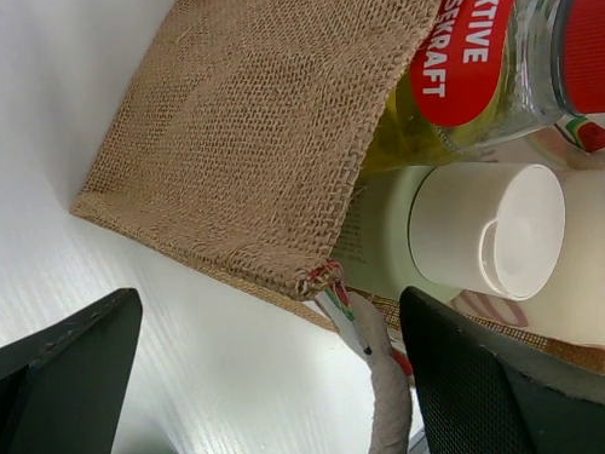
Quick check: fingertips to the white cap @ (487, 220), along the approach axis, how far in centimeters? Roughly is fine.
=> 2 cm
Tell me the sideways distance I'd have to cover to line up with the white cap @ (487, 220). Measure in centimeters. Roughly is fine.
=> right: 7 cm
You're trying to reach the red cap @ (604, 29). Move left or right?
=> right
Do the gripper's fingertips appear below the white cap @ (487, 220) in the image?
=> yes
